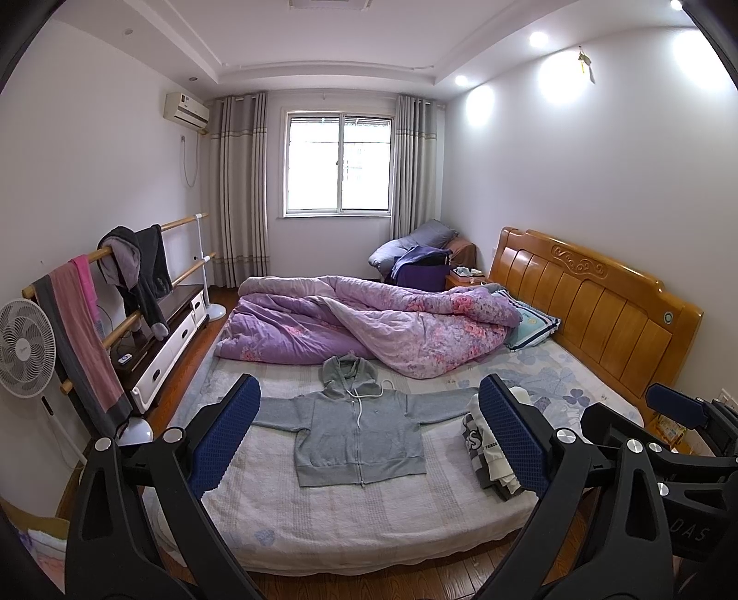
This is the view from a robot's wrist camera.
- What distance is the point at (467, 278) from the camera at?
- ~236.5 cm
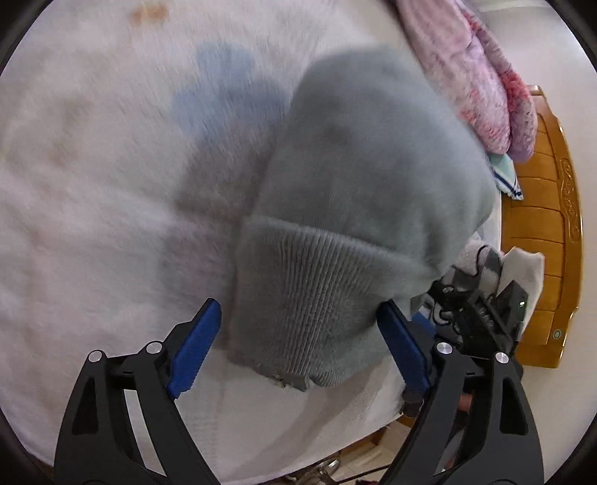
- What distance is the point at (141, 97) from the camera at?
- ~10.2 cm
